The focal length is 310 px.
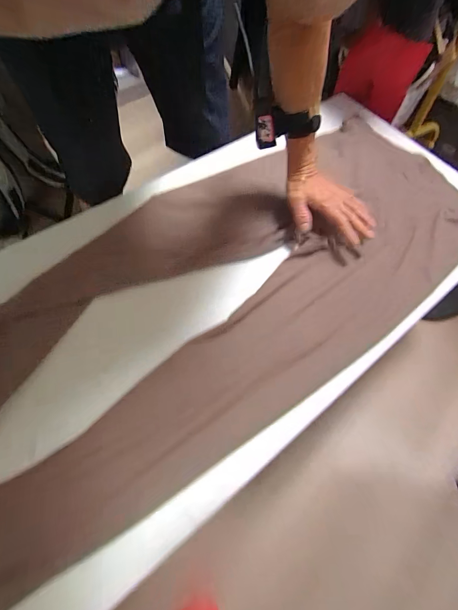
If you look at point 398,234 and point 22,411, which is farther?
point 398,234

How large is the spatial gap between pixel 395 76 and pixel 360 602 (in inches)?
46.74

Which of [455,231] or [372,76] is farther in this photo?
[372,76]

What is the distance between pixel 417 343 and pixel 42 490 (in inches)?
41.86

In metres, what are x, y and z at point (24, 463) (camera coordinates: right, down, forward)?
(-0.247, 0.186, 0.387)

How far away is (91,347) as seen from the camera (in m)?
0.486

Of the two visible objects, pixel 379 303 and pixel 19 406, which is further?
pixel 379 303

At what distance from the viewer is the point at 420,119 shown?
756mm

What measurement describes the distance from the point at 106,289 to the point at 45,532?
0.987ft

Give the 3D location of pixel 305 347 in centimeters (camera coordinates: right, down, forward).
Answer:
(11.6, 6.0, 47.4)

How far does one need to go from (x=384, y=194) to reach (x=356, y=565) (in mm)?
846

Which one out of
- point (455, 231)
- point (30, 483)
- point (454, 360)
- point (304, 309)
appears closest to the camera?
point (30, 483)

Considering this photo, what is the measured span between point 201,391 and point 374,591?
0.704 m

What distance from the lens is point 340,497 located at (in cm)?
82.6

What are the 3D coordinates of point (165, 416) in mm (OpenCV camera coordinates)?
(-84, 143, 419)

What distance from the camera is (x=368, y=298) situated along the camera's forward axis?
508 mm

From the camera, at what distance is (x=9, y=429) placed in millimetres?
394

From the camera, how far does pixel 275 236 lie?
52.2cm

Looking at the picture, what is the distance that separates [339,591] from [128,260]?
2.887 feet

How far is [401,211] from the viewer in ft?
1.849

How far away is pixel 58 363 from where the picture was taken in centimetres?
45.3

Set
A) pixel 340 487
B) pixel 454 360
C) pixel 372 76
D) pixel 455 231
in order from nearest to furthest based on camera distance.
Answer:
pixel 455 231 → pixel 372 76 → pixel 340 487 → pixel 454 360

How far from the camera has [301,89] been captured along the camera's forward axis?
0.405 m
